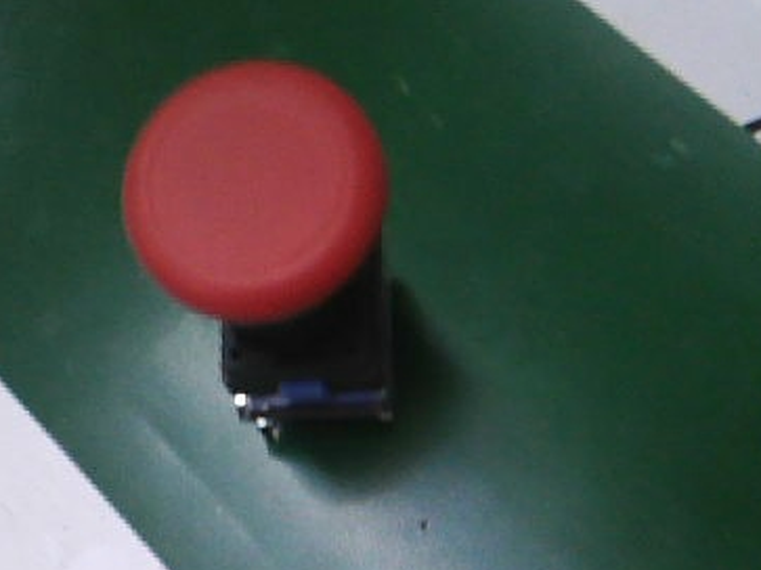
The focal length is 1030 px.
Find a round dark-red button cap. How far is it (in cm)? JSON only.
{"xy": [256, 183], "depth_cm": 13.9}
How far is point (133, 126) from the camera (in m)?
0.240
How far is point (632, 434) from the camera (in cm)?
20.7
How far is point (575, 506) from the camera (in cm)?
20.5
